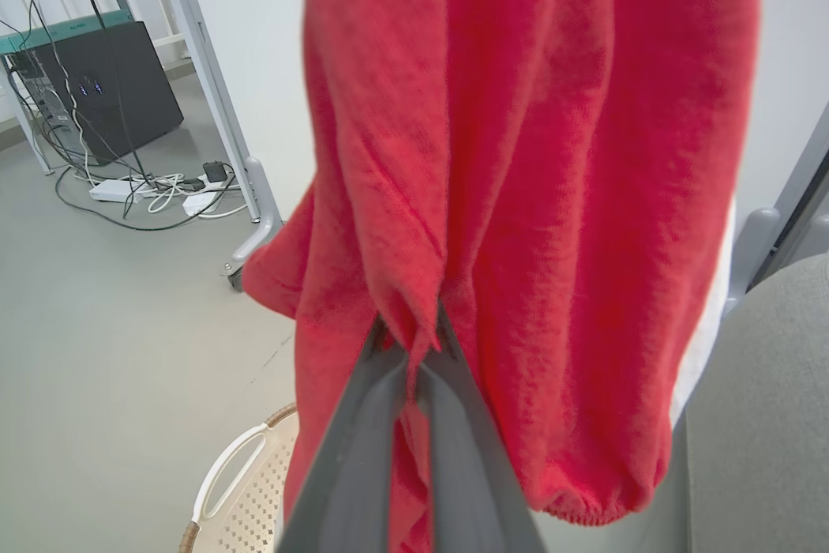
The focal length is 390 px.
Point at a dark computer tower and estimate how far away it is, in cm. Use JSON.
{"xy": [152, 113], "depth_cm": 180.7}
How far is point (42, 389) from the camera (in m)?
0.720
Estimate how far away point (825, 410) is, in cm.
25.0
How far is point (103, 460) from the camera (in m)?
0.602
